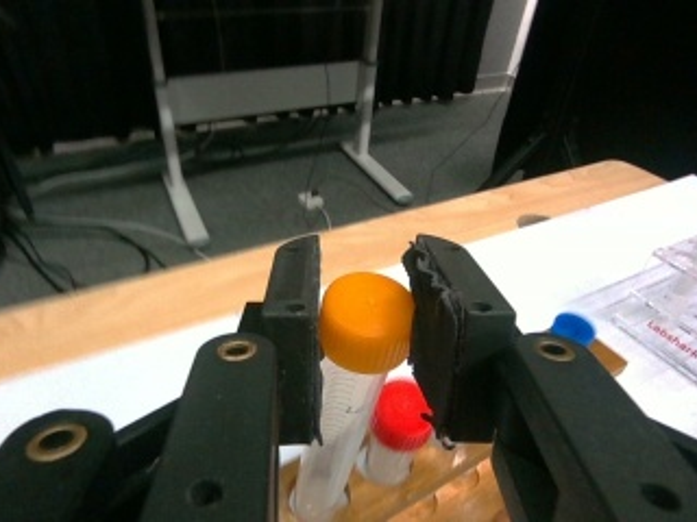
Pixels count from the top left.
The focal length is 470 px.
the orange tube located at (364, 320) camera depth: 0.09 m
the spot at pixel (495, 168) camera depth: 1.63 m
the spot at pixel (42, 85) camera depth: 1.70 m
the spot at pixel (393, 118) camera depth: 2.36 m
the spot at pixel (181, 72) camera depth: 1.73 m
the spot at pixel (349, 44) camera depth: 2.01 m
